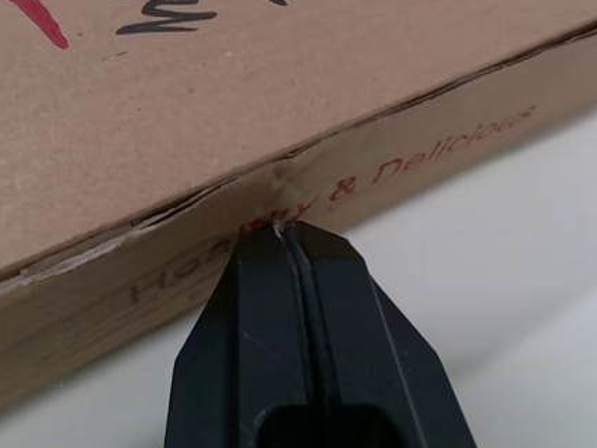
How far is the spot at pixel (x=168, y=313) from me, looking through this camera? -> approx. 10 cm
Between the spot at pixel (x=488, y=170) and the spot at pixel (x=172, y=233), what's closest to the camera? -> the spot at pixel (x=172, y=233)
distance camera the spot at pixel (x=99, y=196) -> approx. 7 cm
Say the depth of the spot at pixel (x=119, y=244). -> approx. 7 cm
